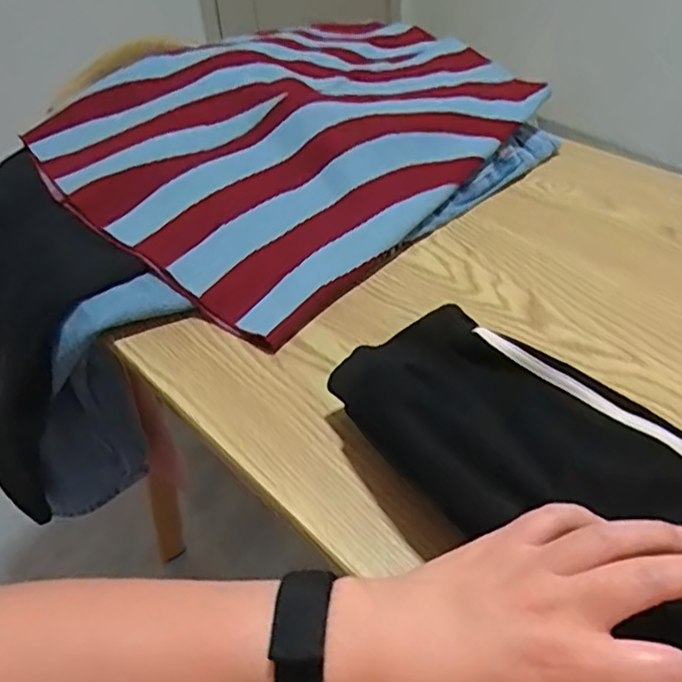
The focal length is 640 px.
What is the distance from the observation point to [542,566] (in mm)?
276

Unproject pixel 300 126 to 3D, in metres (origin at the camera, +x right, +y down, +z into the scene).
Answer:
(-0.042, -0.226, 0.676)

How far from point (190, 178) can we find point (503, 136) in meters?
0.352

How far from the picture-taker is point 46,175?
0.636 m

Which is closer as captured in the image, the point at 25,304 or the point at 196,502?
the point at 25,304

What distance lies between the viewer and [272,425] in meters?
0.463

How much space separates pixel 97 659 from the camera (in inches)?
10.69

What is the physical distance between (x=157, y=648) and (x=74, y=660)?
0.034m

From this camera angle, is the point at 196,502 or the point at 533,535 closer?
the point at 533,535

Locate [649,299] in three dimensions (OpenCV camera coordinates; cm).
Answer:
(26.6, -3.6, 55.4)

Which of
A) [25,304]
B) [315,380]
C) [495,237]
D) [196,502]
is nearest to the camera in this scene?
[315,380]

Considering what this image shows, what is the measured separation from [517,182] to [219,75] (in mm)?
360

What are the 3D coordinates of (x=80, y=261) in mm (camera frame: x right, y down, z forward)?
(-210, -64, 517)

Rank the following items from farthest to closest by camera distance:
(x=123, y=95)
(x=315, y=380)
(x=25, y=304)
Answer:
(x=123, y=95) → (x=25, y=304) → (x=315, y=380)

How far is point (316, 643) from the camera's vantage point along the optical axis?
263mm

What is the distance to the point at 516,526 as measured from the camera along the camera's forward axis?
30.2cm

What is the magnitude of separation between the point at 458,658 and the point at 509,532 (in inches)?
2.54

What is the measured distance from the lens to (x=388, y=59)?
807 millimetres

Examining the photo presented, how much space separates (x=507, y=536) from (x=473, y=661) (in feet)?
0.199

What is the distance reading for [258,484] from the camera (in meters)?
0.419

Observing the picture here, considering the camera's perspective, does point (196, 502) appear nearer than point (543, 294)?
No

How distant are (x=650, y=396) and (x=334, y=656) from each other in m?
0.310

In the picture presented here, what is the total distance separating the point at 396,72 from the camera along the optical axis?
0.774 metres
